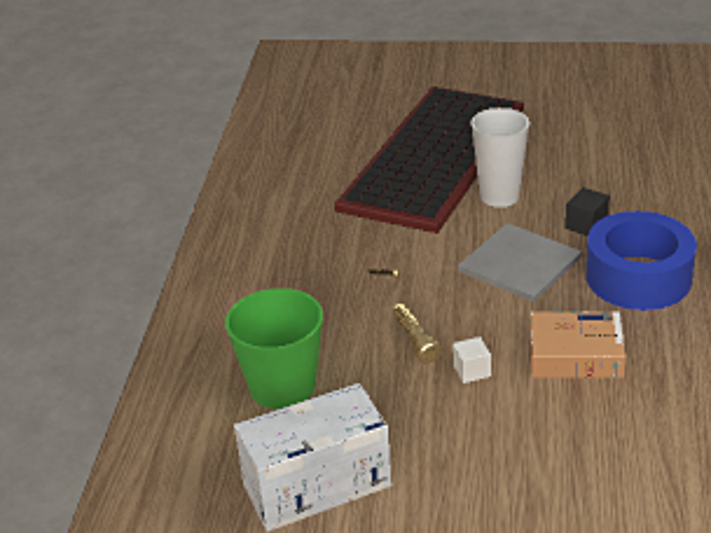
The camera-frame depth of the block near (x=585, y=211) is 139 centimetres.
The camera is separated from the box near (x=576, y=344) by 121 centimetres.
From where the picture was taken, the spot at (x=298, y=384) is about 119 centimetres away.
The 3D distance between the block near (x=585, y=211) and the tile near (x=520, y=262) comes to 10 centimetres.
